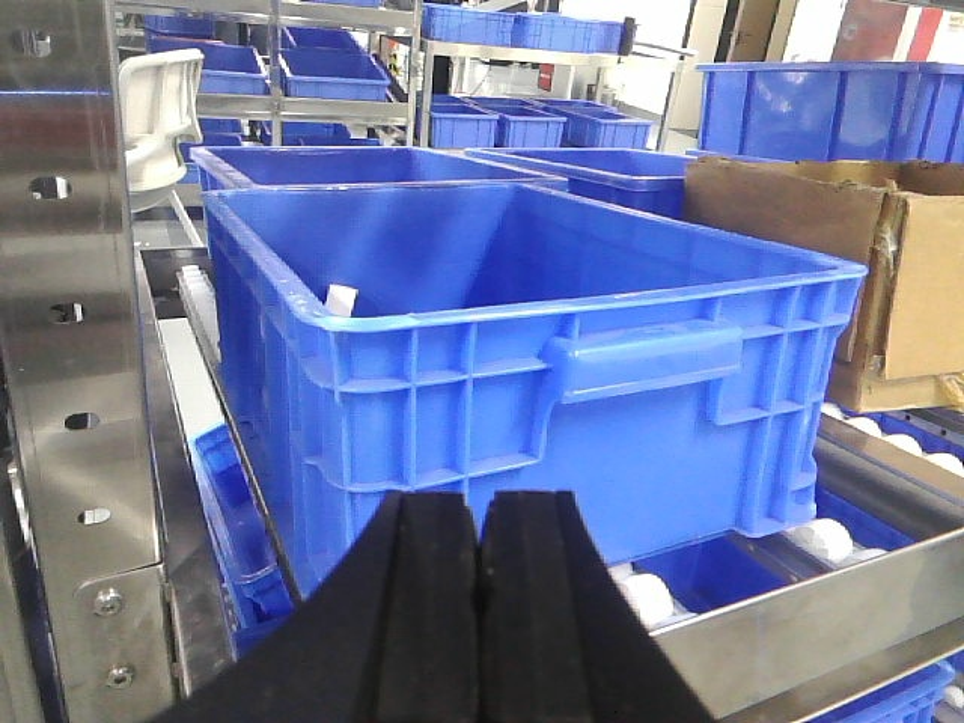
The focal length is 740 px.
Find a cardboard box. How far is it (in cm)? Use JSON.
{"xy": [892, 217], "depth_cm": 61.4}
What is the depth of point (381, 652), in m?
0.078
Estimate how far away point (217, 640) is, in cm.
33.7
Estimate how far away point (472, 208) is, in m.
0.726
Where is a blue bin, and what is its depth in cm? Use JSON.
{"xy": [539, 339], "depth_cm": 33.3}
